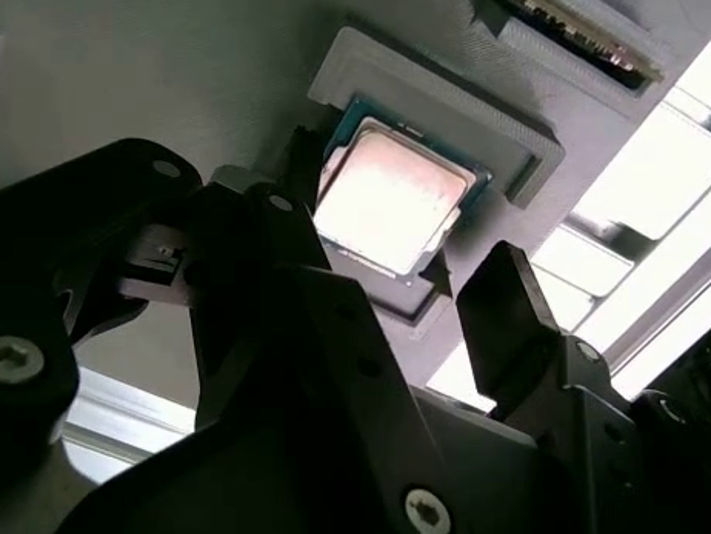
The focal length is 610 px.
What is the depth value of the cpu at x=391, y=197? 14.3 cm
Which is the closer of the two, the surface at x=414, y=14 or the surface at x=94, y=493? the surface at x=94, y=493
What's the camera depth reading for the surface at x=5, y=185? 15.9 cm
